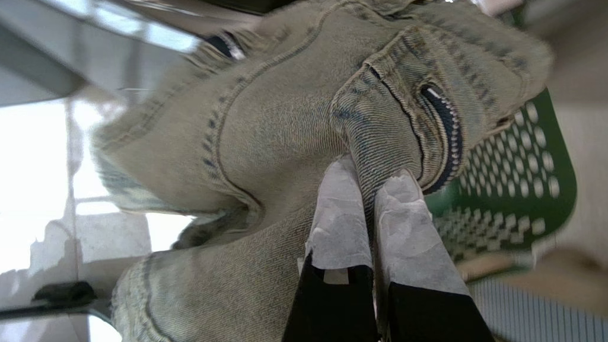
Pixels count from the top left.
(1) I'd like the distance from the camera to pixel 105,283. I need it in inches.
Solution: 28.8 in
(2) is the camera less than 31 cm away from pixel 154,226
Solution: no
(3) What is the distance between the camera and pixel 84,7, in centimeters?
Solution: 33.9 cm
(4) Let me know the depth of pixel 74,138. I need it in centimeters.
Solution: 74.5 cm
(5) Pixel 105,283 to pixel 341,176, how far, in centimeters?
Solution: 73.7 cm
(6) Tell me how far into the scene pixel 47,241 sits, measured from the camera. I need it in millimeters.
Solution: 726 mm
